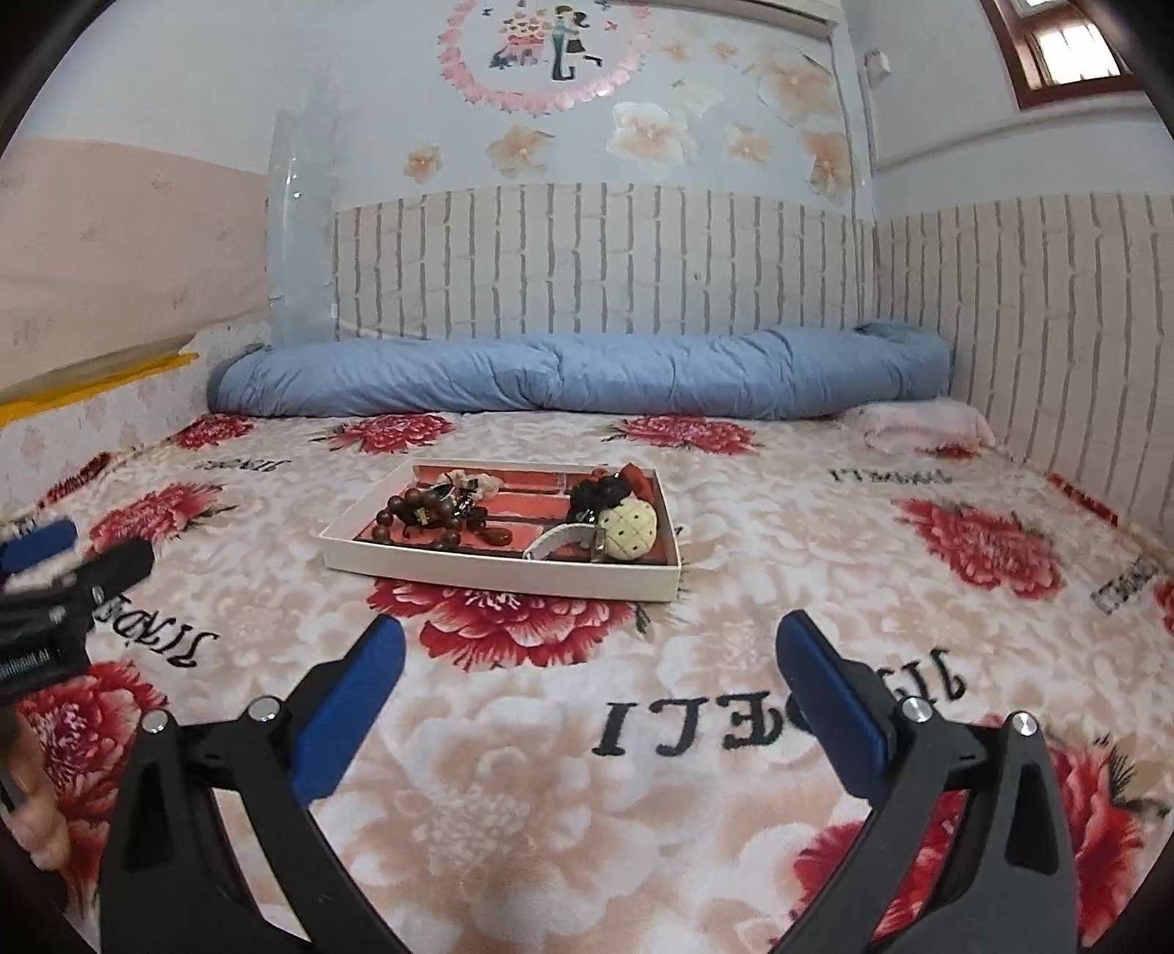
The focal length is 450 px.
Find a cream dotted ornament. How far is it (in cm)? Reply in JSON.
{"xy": [629, 525], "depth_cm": 42.2}
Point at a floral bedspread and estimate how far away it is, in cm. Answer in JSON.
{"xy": [569, 776], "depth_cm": 20.8}
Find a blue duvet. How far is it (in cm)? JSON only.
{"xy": [776, 372], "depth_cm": 93.3}
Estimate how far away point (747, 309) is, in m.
1.302
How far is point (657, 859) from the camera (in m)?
0.156
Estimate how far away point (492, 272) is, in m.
1.266
